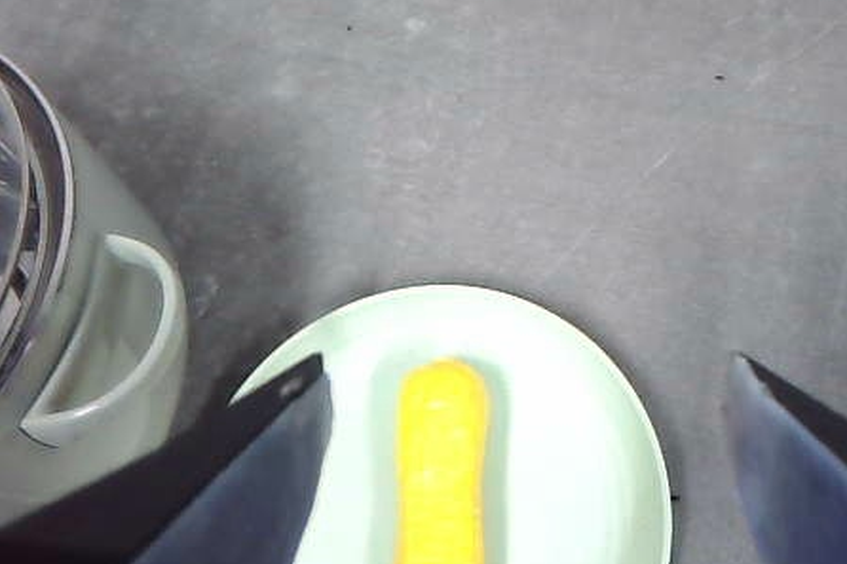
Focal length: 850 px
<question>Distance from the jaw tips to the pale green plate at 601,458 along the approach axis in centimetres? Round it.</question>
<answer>20</answer>
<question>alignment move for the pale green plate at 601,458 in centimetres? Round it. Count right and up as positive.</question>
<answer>3, -17</answer>
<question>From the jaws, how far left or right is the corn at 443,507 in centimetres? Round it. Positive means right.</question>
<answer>-3</answer>
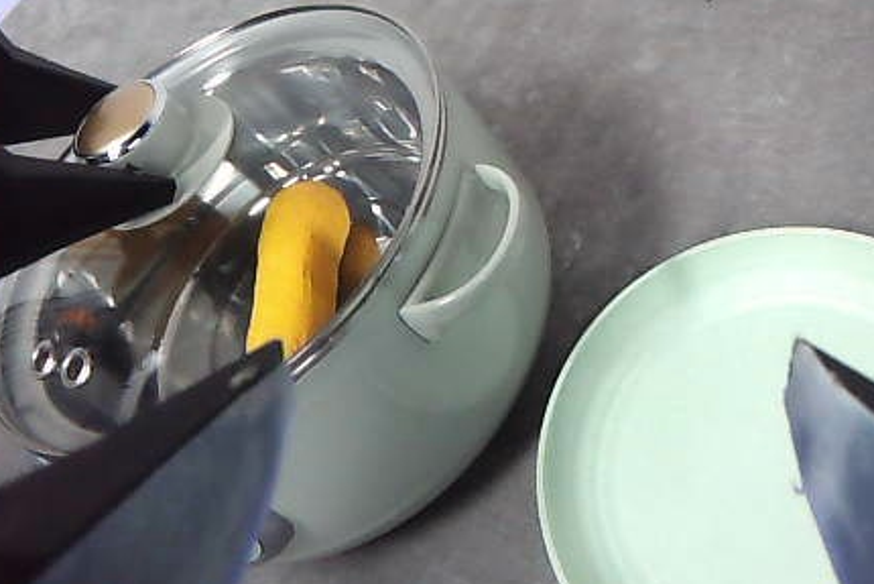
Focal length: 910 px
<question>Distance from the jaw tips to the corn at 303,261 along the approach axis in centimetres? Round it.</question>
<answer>29</answer>
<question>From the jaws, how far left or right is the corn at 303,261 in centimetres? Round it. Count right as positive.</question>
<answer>-11</answer>
